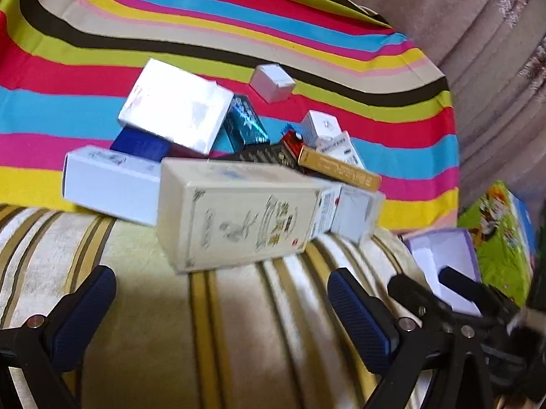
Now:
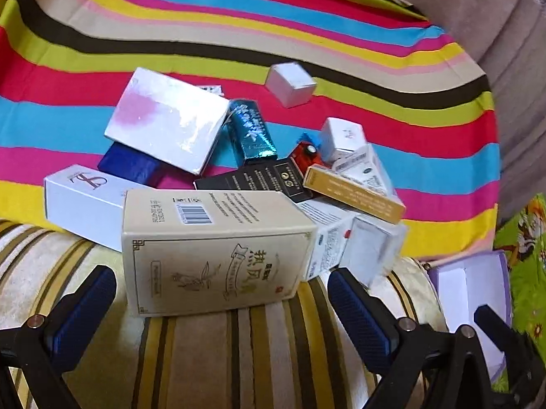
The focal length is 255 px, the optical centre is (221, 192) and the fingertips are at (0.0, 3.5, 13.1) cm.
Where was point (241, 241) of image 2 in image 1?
[274, 193]
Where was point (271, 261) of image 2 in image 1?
[292, 213]
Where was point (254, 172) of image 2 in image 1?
[255, 153]
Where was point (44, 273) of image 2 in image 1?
[74, 245]
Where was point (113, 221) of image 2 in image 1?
[140, 194]
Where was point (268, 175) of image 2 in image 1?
[268, 155]
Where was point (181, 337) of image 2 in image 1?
[223, 287]
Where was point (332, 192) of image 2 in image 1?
[322, 167]
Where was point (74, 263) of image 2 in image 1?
[101, 235]
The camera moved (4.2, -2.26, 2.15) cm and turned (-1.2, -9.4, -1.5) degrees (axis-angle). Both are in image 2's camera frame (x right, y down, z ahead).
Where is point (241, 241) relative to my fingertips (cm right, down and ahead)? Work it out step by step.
Match in image 1: (274, 193)
Lens distortion: small
Corrected for the turn = (274, 193) rotated by (1.2, 9.4, 1.5) degrees = (320, 190)
Shift in x = 320 - 241 = 79 px
Pixels from centre = 320 - 221 = 99 px
Depth = (focal length * move right - pixels from centre * move ahead) / shift = (255 * 4.2 - 99 * 2.15) / 79 = (1071 - 212.85) / 79 = 858.15 / 79 = 10.9 cm
Right of the camera = (x - centre x) * depth / focal length = (241 - 221) * 10.9 / 255 = 0.9 cm
Down from the camera = (y - centre y) * depth / focal length = (241 - 192) * 10.9 / 255 = 2.1 cm
Offset = (right, down, depth) - fingertips = (0.9, 2.1, 10.9) - (0.0, 3.5, 13.1) = (0.9, -1.4, -2.2) cm
Between the fingers? no
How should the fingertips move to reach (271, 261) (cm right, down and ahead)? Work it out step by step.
Match in image 1: (292, 213)
Lens distortion: small
Corrected for the turn = (292, 213) rotated by (1.2, 9.4, 1.5) degrees = (339, 211)
Shift in x = 339 - 271 = 68 px
Pixels from centre = 339 - 221 = 118 px
Depth = (focal length * move right - pixels from centre * move ahead) / shift = (255 * 4.2 - 118 * 2.15) / 68 = (1071 - 253.7) / 68 = 817.3 / 68 = 12.0 cm
Right of the camera: about 2.5 cm
Down from the camera: about 3.4 cm
Offset = (right, down, depth) - fingertips = (2.5, 3.4, 12.0) - (0.0, 3.5, 13.1) = (2.5, -0.1, -1.1) cm
Between the fingers? maybe
